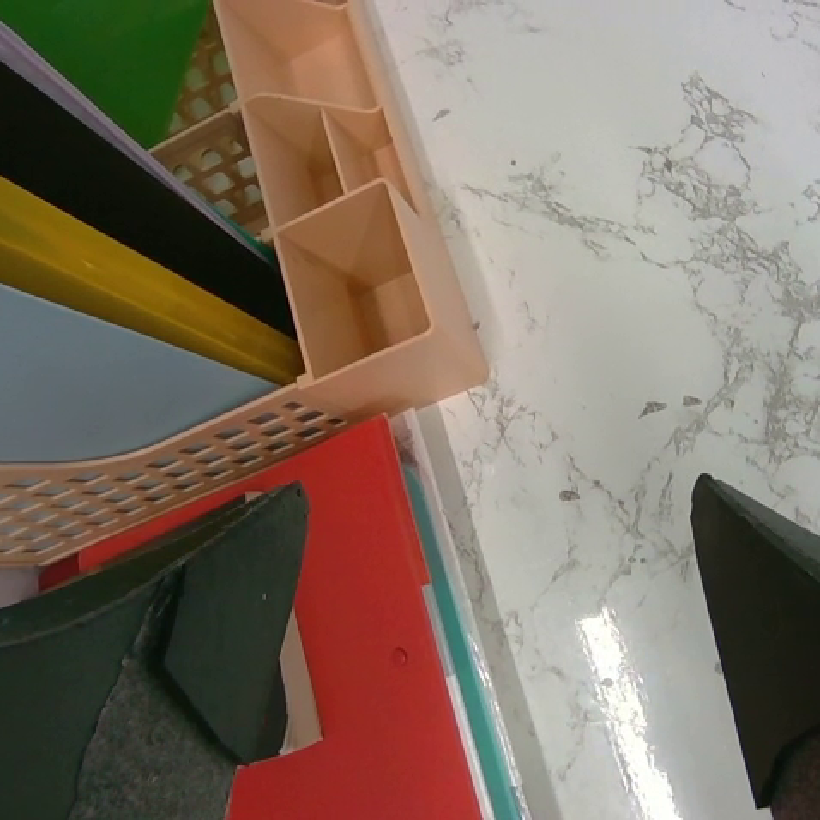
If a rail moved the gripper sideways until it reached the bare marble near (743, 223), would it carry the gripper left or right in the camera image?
right

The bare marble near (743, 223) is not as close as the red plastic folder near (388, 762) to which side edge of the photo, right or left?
left

